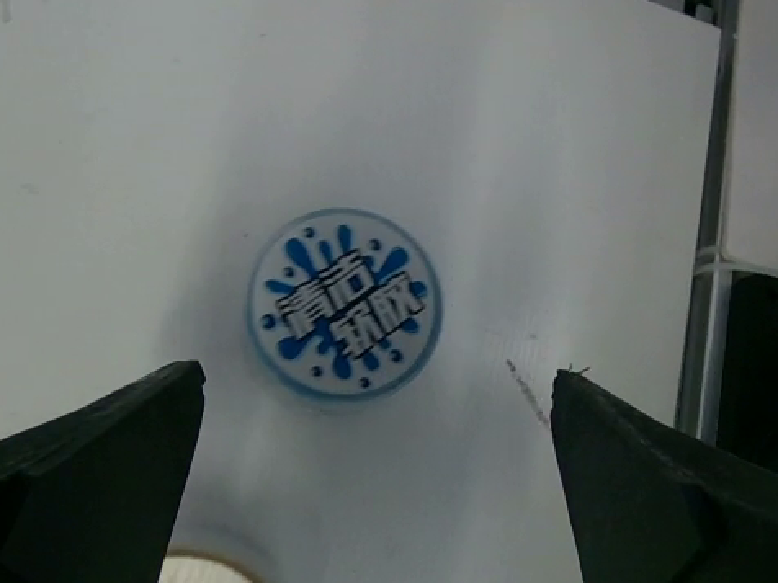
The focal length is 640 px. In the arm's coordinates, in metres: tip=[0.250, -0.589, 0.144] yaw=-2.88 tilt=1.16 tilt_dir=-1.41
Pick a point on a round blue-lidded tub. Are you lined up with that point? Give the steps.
Round blue-lidded tub: pixel (342, 307)
Going straight down, the gripper lands at: (345, 409)
Gap right in the image ≈ -0.002 m
Gap up in the image ≈ 0.032 m
Image right, in the arm's axes = (cos(yaw), sin(yaw)) = (cos(-2.88), sin(-2.88)) = (-0.966, -0.259)
Image up, in the arm's axes = (-sin(yaw), cos(yaw)) = (0.259, -0.966)
Move = gap right × image right + gap up × image up = -0.002 × (-0.966, -0.259) + 0.032 × (0.259, -0.966) = (0.010, -0.030) m
Target = tip + move = (0.250, -0.589) + (0.010, -0.030) = (0.260, -0.619) m
Length of the move = √(0.010² + (-0.030)²) = 0.032 m
Lined up (within 0.02 m)? 0.032 ≥ 0.02, so no
